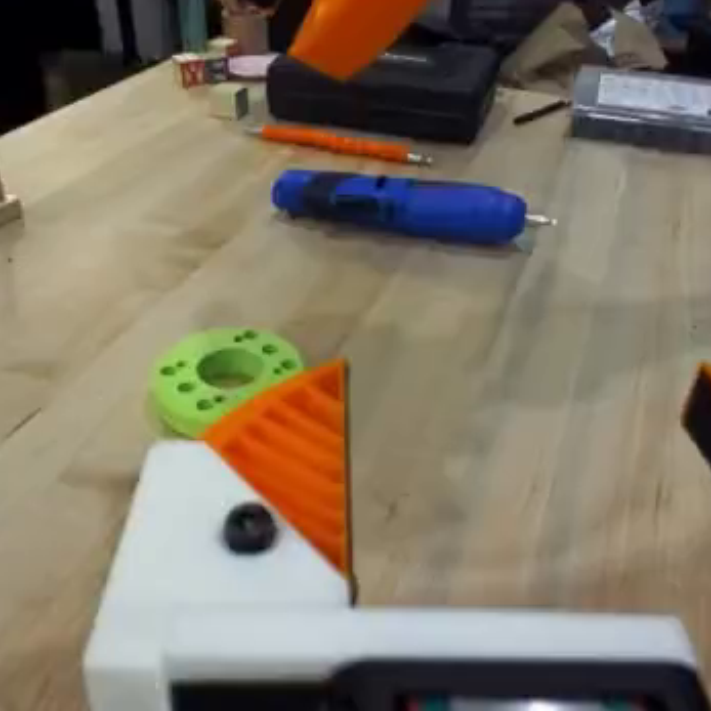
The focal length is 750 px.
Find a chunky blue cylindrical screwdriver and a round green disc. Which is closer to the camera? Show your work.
Chunky blue cylindrical screwdriver: pixel (455, 212), depth ≈ 57.8 cm
Round green disc: pixel (226, 363), depth ≈ 45.1 cm
Compare the depths: 45.1 < 57.8
Closer to the camera: round green disc
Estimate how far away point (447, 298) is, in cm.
53.9
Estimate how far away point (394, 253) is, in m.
0.590
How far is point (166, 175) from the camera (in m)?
0.696
